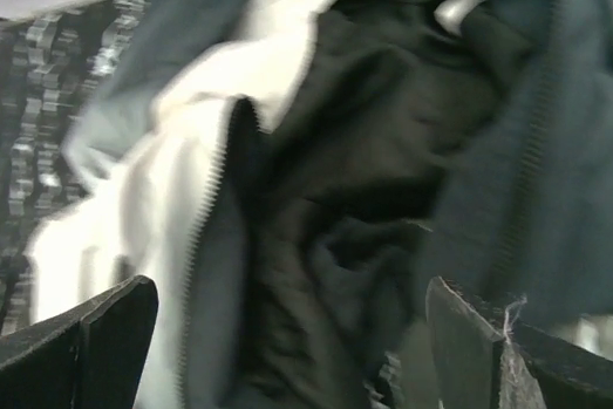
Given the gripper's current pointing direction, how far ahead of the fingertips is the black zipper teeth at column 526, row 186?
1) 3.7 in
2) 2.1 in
1)
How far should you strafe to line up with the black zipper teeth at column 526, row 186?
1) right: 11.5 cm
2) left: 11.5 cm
1)
